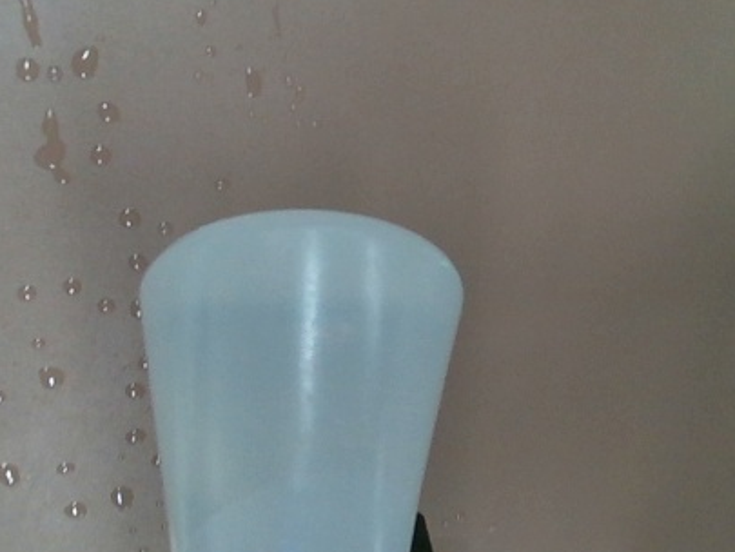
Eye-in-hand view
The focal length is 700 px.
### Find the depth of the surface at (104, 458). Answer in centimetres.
about 39.0 cm

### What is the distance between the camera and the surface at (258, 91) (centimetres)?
about 35.1 cm

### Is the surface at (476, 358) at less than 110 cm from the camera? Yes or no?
yes

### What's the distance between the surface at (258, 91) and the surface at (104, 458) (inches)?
about 8.6 in

